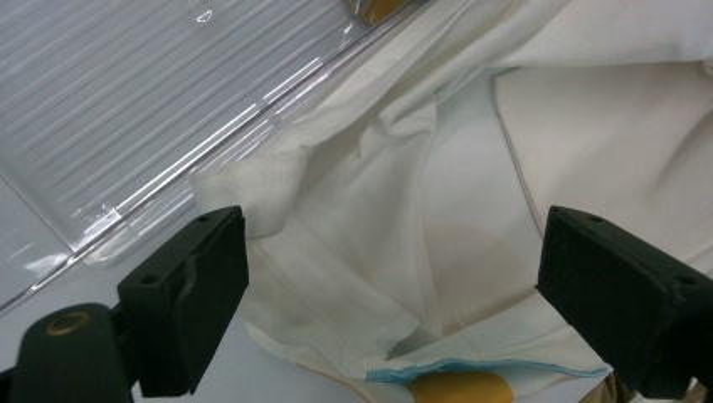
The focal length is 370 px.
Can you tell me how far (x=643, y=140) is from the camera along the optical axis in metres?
0.234

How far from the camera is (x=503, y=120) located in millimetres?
220

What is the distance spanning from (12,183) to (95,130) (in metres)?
0.047

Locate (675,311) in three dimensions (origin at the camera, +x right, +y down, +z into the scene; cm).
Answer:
(5.3, 1.8, 6.1)

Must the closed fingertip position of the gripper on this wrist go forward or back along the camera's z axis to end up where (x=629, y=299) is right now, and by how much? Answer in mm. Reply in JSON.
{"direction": "back", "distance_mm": 45}

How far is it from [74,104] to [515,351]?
23.9 centimetres

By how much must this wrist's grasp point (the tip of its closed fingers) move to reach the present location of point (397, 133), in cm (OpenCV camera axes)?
(0.6, -3.4, 3.0)

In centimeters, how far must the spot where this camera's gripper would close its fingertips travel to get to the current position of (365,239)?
5.5

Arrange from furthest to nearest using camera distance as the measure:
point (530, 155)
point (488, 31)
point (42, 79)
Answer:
point (530, 155) → point (42, 79) → point (488, 31)

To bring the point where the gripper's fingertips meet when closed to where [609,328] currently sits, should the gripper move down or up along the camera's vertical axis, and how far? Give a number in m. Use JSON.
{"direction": "down", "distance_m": 0.018}

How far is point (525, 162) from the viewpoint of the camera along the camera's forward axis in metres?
0.223

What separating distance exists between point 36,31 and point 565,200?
0.305m

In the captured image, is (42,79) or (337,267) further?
(42,79)

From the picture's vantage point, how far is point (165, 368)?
0.066 meters

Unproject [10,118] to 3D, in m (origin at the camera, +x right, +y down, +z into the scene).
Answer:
(-0.172, -0.042, 0.180)

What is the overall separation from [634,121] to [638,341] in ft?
0.738

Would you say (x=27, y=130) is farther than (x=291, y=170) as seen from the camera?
Yes

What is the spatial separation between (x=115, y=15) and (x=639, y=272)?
0.238m

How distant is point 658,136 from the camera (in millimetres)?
235

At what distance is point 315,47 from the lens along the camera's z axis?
20.2 centimetres

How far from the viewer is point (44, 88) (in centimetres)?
18.2

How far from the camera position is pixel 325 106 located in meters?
0.142

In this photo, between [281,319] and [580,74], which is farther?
[580,74]

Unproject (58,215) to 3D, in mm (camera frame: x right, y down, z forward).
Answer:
(-153, 7, 185)

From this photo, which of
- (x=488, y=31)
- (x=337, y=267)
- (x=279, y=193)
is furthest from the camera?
(x=337, y=267)

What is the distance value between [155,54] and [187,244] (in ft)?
0.519

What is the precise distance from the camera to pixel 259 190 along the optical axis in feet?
0.347
